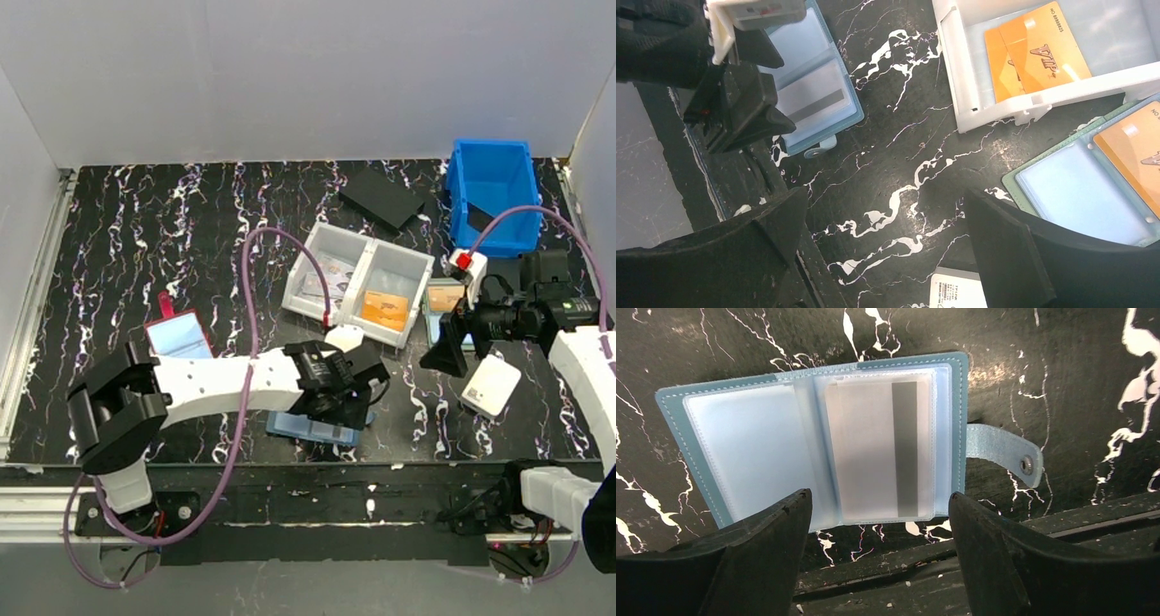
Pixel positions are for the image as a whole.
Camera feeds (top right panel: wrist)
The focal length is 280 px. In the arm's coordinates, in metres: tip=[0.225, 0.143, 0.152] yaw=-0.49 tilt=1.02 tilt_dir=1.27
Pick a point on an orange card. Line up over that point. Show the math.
Orange card: at (1033, 54)
Spot straight below the gripper: (925, 191)
Error right in the image ~ 0.106 m
Error up in the image ~ 0.124 m
Image right, in the arm's axes = (cos(yaw), sin(yaw)) = (cos(-0.49), sin(-0.49)) = (0.882, -0.471)
Image up, in the arm's axes = (-sin(yaw), cos(yaw)) = (0.471, 0.882)
Move = error right * image right + error up * image up = 0.106 * (0.882, -0.471) + 0.124 * (0.471, 0.882) = (0.152, 0.059) m
Target = tip + move = (0.225, 0.143) + (0.152, 0.059) = (0.377, 0.202) m
Distance to move = sqrt(0.152**2 + 0.059**2) = 0.163 m
Lined up to begin with (within 0.02 m)? 0.163 >= 0.02, so no
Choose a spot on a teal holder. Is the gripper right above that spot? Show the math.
Teal holder: at (1070, 192)
Spot straight below the gripper: (925, 191)
Error right in the image ~ 0.128 m
Error up in the image ~ -0.003 m
Image right, in the arm's axes = (cos(yaw), sin(yaw)) = (cos(-0.49), sin(-0.49)) = (0.882, -0.471)
Image up, in the arm's axes = (-sin(yaw), cos(yaw)) = (0.471, 0.882)
Move = error right * image right + error up * image up = 0.128 * (0.882, -0.471) + (-0.003) * (0.471, 0.882) = (0.111, -0.063) m
Target = tip + move = (0.225, 0.143) + (0.111, -0.063) = (0.336, 0.080) m
Distance to move = sqrt(0.111**2 + (-0.063)**2) = 0.128 m
Lined up (within 0.02 m)? 0.128 >= 0.02, so no
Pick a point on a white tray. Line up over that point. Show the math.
White tray: at (954, 70)
Spot straight below the gripper: (925, 191)
Error right in the image ~ 0.035 m
Error up in the image ~ 0.106 m
Image right, in the arm's axes = (cos(yaw), sin(yaw)) = (cos(-0.49), sin(-0.49)) = (0.882, -0.471)
Image up, in the arm's axes = (-sin(yaw), cos(yaw)) = (0.471, 0.882)
Move = error right * image right + error up * image up = 0.035 * (0.882, -0.471) + 0.106 * (0.471, 0.882) = (0.081, 0.077) m
Target = tip + move = (0.225, 0.143) + (0.081, 0.077) = (0.306, 0.220) m
Distance to move = sqrt(0.081**2 + 0.077**2) = 0.112 m
Lined up to begin with (within 0.02 m)? 0.112 >= 0.02, so no
